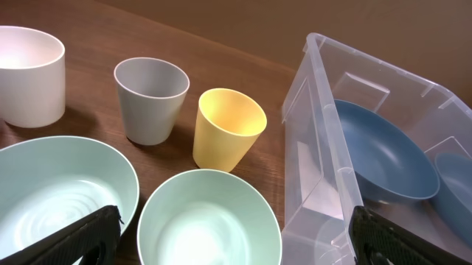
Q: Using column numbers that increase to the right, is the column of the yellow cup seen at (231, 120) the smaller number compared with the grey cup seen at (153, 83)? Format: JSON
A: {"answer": "no"}
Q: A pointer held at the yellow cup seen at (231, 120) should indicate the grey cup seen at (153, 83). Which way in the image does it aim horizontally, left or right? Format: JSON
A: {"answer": "left"}
